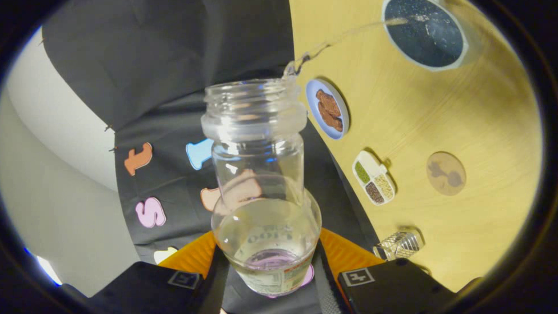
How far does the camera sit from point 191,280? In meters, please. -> 0.062 meters
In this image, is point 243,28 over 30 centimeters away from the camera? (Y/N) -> Y
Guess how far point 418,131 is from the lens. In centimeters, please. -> 24.6 centimeters
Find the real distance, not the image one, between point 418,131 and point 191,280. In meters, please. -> 0.349 meters
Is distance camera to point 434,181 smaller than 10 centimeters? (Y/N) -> N
